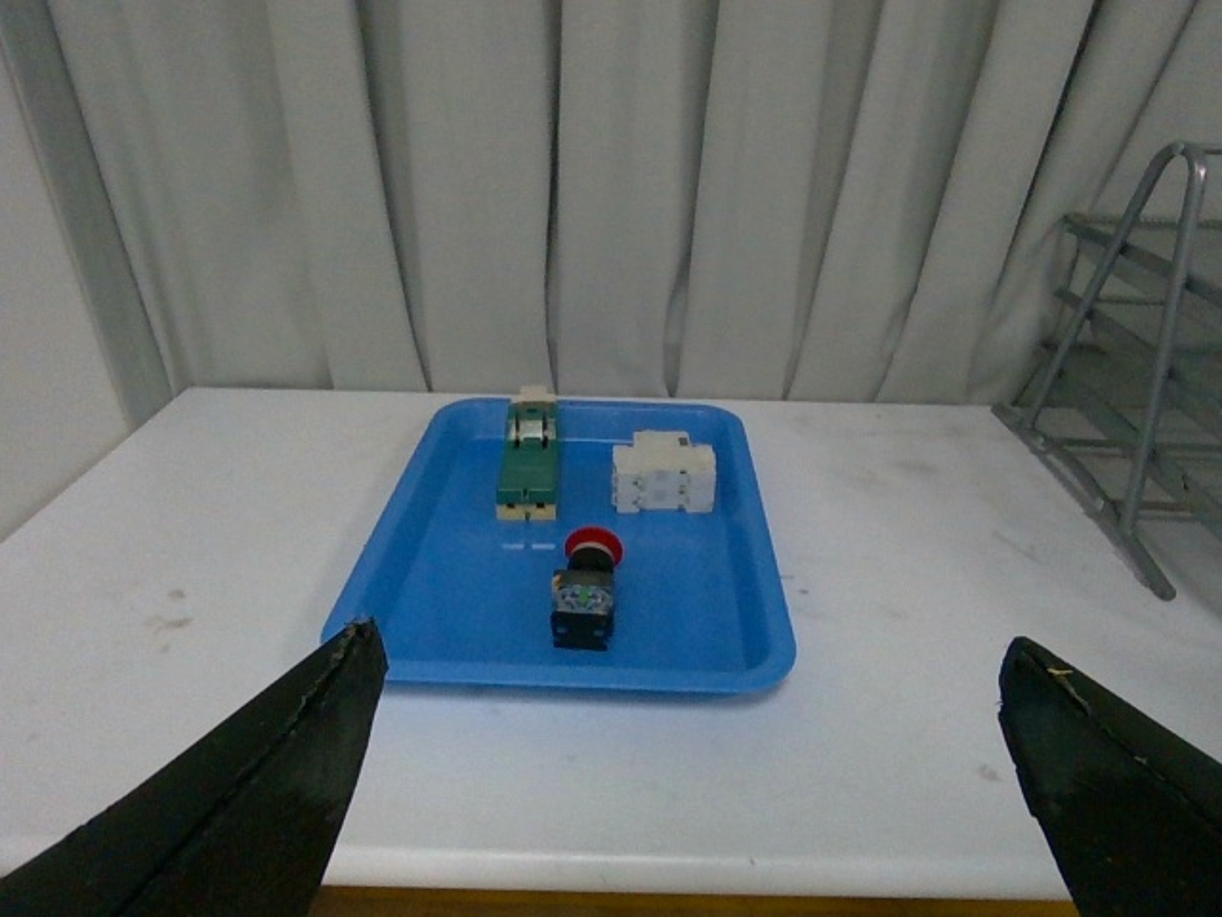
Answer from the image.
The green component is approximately 0.04 meters in width.
